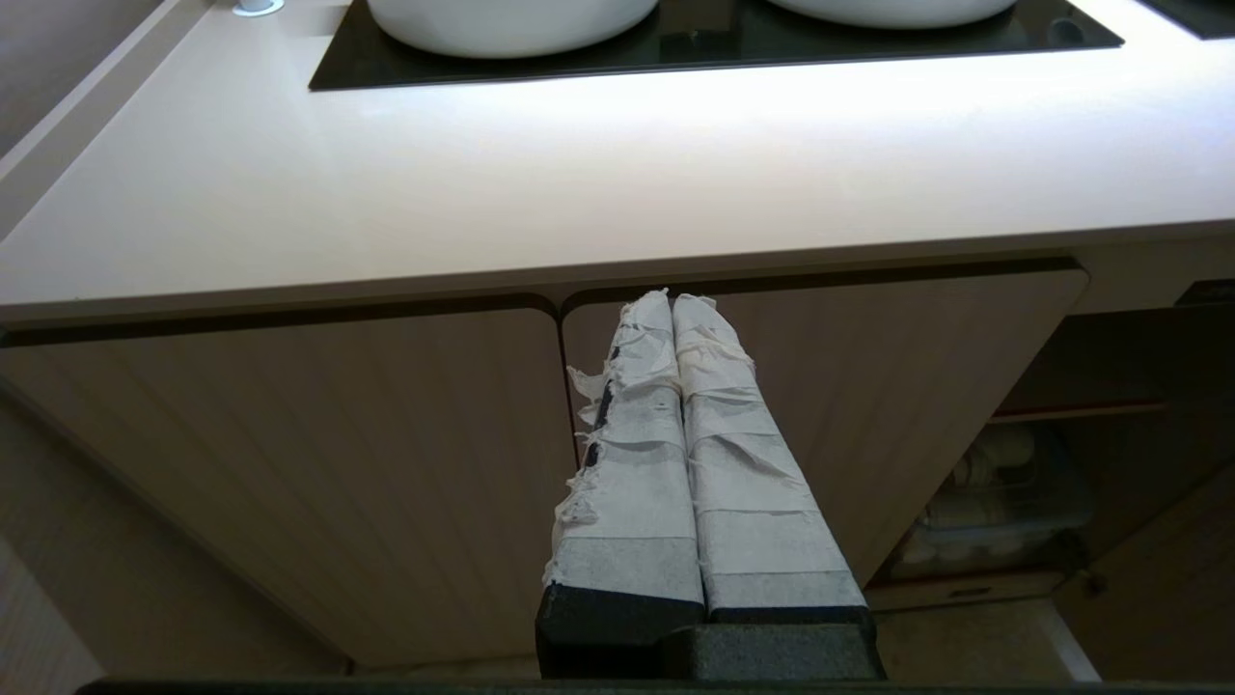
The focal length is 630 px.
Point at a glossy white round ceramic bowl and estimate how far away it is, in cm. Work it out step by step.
Location: (452, 27)
Edge pixels: (383, 29), (627, 29)
Apparent size = 627 - 383 = 244 px
True size ≈ 25.9 cm
Distance = focal length × true size / apparent size = 630 × 25.9 / 244 = 66.9 cm
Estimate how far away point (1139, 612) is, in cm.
99.2
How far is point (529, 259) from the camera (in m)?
0.443
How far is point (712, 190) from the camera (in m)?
0.493
